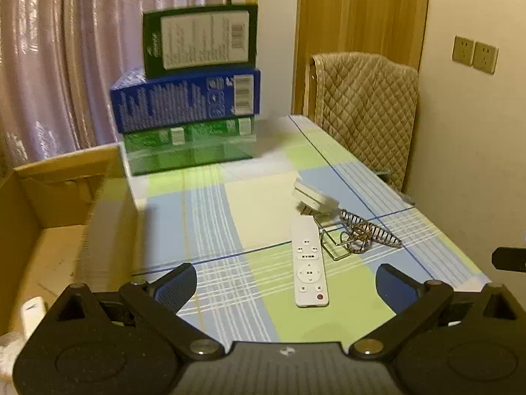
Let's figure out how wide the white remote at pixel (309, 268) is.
about 3.8 centimeters
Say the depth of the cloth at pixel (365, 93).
about 77.9 centimeters
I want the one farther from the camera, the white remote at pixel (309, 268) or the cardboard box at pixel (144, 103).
the cardboard box
